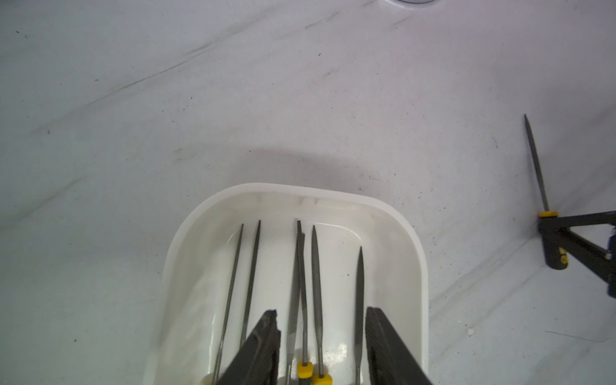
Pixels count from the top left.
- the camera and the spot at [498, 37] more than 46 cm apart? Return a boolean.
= false
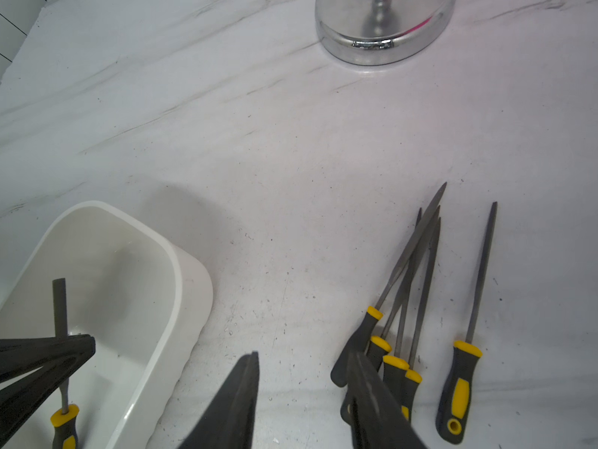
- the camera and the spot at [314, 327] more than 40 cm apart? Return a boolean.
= false
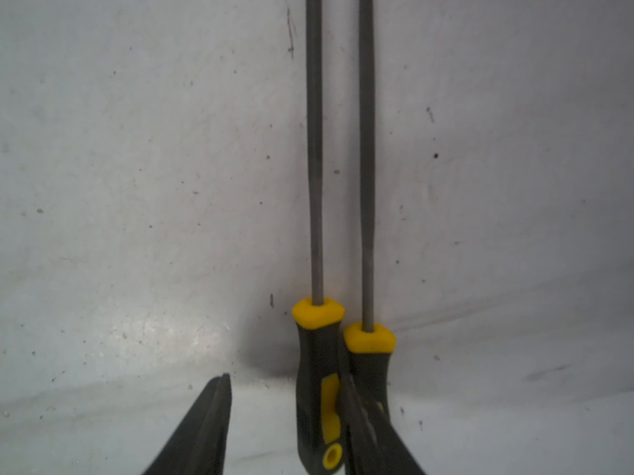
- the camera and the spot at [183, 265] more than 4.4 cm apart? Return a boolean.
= true
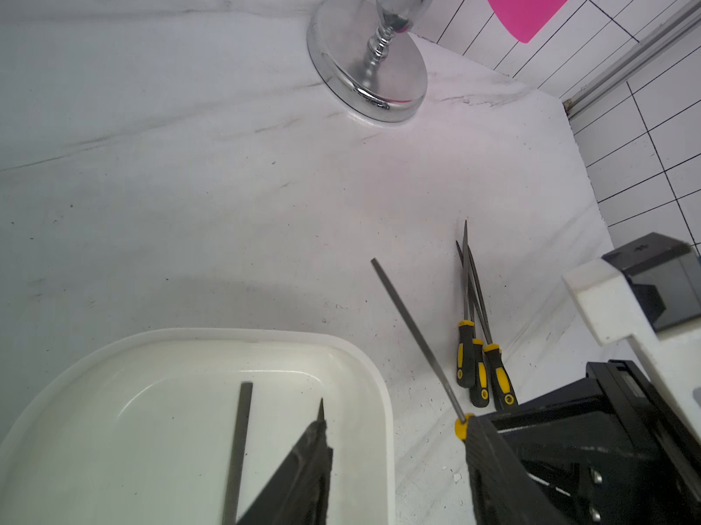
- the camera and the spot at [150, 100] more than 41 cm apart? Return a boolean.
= false
